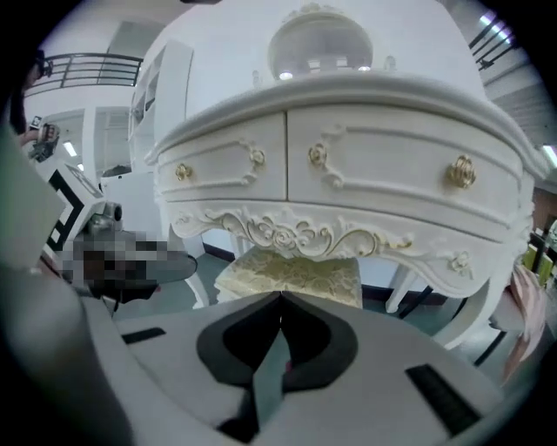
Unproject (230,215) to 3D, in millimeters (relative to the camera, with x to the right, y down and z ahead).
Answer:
(-92, -15, 231)

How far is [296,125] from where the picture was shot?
5.60 inches

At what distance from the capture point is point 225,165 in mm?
204

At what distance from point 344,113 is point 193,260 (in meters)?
0.270

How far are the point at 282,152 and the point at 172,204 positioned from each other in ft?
1.095

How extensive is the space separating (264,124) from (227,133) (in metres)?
0.070

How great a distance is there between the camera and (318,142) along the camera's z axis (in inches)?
5.52

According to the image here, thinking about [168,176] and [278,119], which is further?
[168,176]

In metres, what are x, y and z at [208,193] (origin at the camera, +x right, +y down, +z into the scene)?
(-0.145, -0.060, 0.242)

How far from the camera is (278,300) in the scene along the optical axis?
9.5 cm

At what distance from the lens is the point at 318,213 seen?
168 mm

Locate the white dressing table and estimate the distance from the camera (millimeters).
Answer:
[347, 166], 135 millimeters

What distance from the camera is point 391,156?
0.109 meters

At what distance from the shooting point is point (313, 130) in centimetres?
13.7

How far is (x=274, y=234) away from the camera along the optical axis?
0.202 metres

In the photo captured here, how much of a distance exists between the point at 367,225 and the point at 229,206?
0.220 m

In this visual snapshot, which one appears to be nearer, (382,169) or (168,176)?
(382,169)
